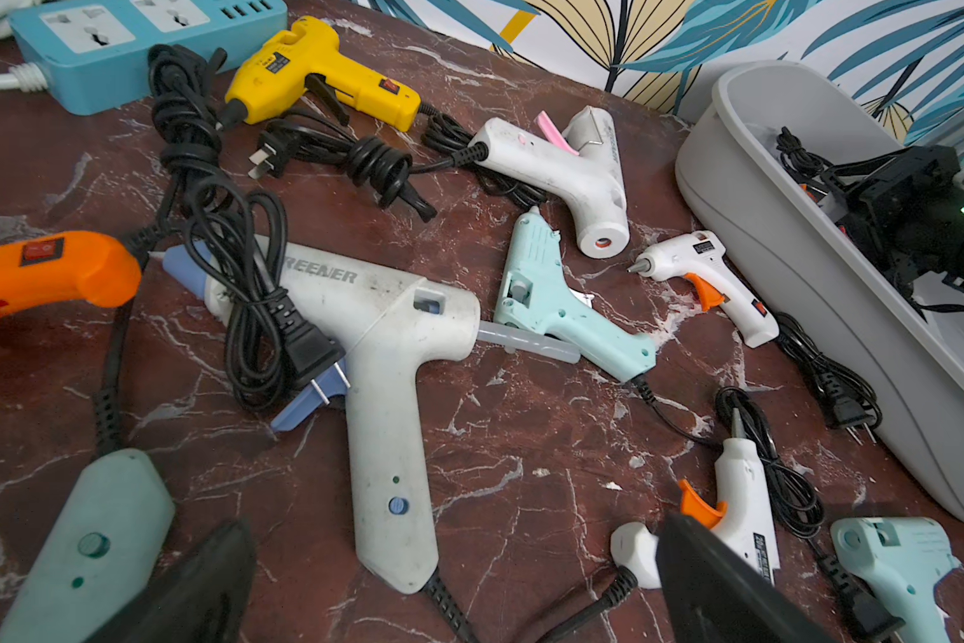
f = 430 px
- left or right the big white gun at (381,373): left
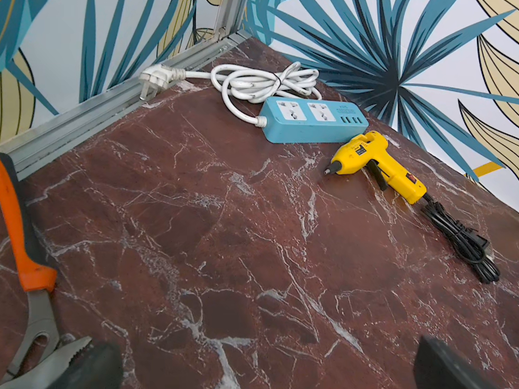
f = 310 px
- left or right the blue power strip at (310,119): right
